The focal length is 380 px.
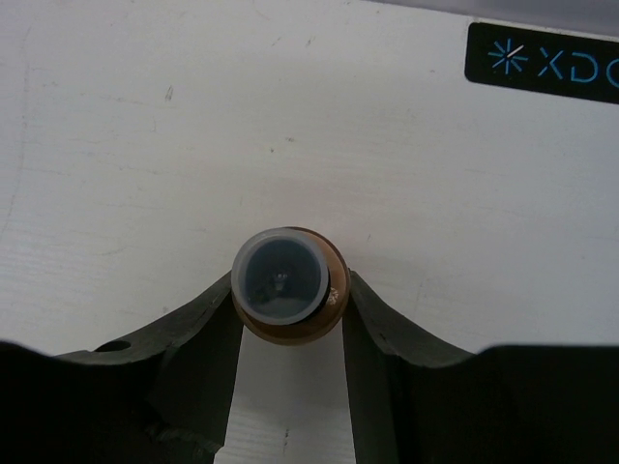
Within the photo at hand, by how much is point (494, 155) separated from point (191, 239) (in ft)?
0.48

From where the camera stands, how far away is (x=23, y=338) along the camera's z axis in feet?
0.54

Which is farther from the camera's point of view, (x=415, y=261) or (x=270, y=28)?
(x=270, y=28)

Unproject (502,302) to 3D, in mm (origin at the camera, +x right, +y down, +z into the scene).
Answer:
(85, 28, 166)

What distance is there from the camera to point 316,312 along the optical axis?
0.11 m

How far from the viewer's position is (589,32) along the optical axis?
19.2cm

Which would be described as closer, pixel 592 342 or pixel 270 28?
pixel 592 342

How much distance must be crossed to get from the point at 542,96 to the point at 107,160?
21.2cm

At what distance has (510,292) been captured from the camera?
6.55 inches

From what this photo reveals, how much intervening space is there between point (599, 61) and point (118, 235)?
0.25 meters

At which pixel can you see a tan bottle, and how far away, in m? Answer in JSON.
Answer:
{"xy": [282, 276], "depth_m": 0.108}

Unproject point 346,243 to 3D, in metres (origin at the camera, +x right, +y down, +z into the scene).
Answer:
(0.017, 0.002, 0.171)

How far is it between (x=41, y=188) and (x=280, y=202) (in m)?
0.11

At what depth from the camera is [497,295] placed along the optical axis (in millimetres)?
166

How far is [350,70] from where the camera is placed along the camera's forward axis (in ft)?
0.61

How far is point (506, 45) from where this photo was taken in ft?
0.62

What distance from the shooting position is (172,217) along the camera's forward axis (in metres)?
0.17
